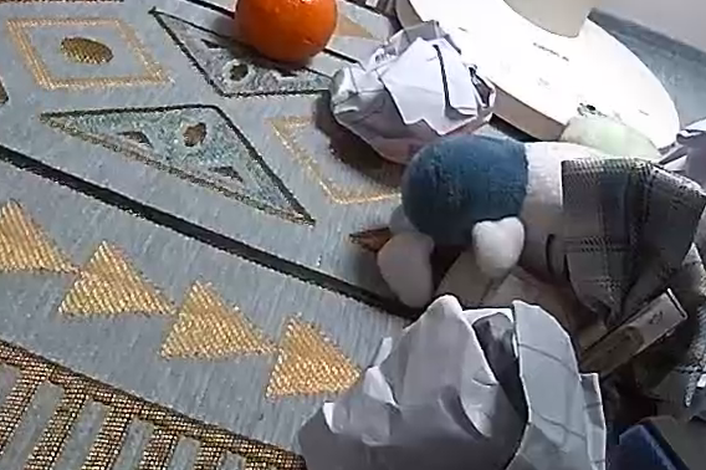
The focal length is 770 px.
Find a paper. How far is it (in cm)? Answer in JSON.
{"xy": [417, 92], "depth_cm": 24.1}
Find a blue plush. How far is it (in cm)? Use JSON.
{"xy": [459, 182], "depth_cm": 19.6}
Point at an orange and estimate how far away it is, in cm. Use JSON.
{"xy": [286, 8], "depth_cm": 27.3}
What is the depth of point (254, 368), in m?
0.18
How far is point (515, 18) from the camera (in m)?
0.37
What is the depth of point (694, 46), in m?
0.44
